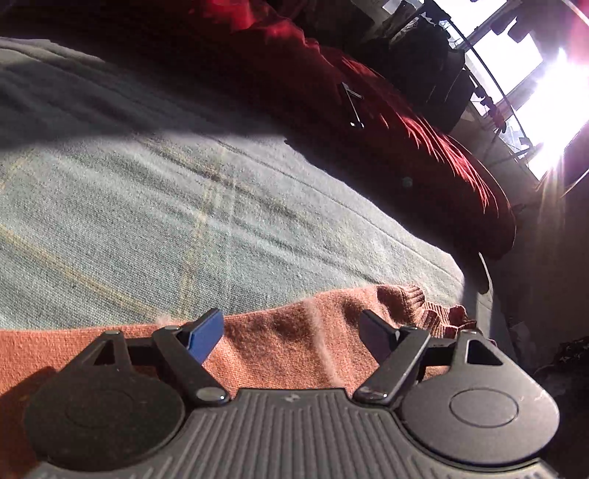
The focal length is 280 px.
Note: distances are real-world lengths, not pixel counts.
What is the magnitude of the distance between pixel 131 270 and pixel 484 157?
2.634 meters

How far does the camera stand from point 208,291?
0.546 ft

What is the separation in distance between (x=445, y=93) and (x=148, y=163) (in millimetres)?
1474

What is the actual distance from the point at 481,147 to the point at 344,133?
2.363 metres

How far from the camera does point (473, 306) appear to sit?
45.5 centimetres

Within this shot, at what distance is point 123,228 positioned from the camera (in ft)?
0.496

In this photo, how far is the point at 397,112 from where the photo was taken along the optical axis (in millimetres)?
521

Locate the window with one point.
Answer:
(552, 103)

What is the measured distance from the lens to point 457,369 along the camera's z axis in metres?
0.062

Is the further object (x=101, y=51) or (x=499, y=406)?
(x=101, y=51)

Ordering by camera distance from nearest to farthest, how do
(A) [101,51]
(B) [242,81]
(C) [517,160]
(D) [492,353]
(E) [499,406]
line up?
(E) [499,406] → (D) [492,353] → (A) [101,51] → (B) [242,81] → (C) [517,160]

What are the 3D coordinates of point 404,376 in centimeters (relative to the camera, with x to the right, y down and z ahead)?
(3.1, 3.5, 6.5)

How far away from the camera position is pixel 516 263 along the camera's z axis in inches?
54.01

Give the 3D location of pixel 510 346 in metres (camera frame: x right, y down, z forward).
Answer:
(0.629, 0.278, 0.564)

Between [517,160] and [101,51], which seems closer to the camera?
[101,51]

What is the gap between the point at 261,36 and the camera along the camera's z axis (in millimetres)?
337

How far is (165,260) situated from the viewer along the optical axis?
0.159m

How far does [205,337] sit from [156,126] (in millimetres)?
210
